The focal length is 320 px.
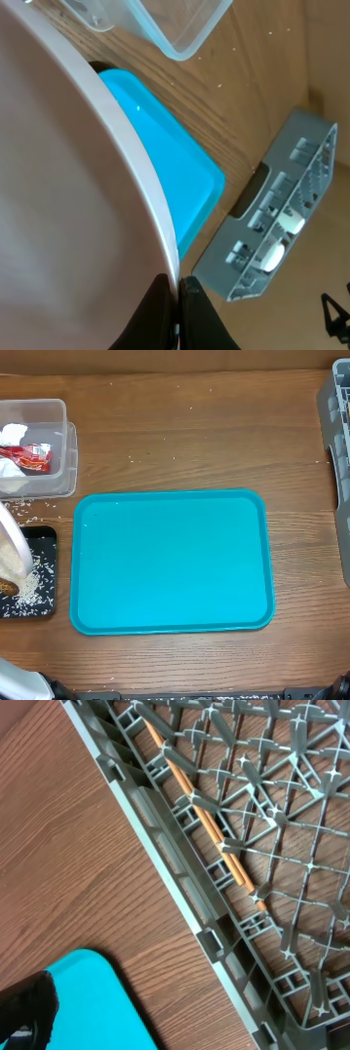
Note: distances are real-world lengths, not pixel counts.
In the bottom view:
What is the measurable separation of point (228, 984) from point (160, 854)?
0.127 meters

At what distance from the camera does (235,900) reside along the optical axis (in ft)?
1.163

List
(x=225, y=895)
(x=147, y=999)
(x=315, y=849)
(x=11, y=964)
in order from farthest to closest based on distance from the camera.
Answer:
(x=11, y=964)
(x=147, y=999)
(x=225, y=895)
(x=315, y=849)

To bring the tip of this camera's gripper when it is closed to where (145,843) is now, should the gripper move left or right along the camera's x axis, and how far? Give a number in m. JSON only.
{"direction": "left", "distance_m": 0.035}

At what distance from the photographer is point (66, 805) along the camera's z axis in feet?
1.485

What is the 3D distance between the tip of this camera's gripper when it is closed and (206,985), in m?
0.308

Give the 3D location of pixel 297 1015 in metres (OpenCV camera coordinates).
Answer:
(0.135, 0.155, 0.335)

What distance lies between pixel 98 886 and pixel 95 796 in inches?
4.78

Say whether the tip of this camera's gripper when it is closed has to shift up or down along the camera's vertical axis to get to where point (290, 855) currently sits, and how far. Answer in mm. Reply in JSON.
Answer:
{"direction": "up", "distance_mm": 55}

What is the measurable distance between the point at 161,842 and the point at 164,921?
13.2cm

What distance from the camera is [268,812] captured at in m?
0.335

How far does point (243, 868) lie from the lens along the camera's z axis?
33.9 cm

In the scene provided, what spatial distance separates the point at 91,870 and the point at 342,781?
32.7 centimetres

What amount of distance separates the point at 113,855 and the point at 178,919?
12.2cm

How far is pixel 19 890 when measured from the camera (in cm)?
49.6

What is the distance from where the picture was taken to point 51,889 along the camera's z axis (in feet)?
1.545

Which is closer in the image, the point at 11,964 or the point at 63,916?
the point at 63,916

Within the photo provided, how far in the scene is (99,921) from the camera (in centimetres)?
44.2

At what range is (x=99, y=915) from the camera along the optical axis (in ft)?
1.447

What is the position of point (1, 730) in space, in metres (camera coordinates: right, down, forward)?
(-0.251, -0.211, 0.482)

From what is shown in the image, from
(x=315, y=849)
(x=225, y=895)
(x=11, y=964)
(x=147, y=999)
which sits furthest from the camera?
(x=11, y=964)

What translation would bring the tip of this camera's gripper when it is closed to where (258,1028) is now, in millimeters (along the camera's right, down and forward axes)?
(61, 94, 163)

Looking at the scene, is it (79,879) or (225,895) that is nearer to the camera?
(225,895)

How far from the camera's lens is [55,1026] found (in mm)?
479

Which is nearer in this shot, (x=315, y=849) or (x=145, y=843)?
(x=145, y=843)

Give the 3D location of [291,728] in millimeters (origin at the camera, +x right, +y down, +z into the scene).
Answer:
(100, -126, 261)

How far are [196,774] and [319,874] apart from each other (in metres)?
0.178
